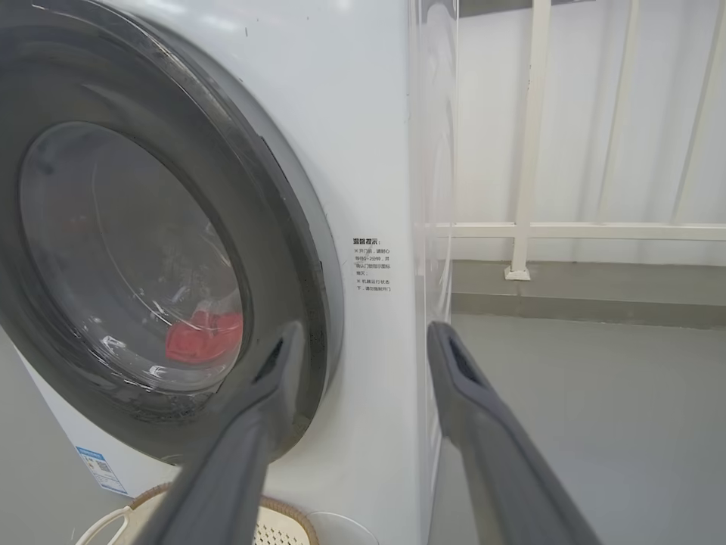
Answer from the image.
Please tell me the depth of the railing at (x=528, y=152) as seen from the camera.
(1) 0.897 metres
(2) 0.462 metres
1
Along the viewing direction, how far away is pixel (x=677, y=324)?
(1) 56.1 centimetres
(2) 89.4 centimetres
2
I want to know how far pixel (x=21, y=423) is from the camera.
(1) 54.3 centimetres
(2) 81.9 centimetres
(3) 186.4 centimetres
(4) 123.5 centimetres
2
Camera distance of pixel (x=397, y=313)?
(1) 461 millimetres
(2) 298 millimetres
2
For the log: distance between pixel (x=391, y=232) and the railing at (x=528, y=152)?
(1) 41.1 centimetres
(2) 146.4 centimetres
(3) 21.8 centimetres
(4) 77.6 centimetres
4
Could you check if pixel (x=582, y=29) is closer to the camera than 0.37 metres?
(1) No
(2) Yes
1
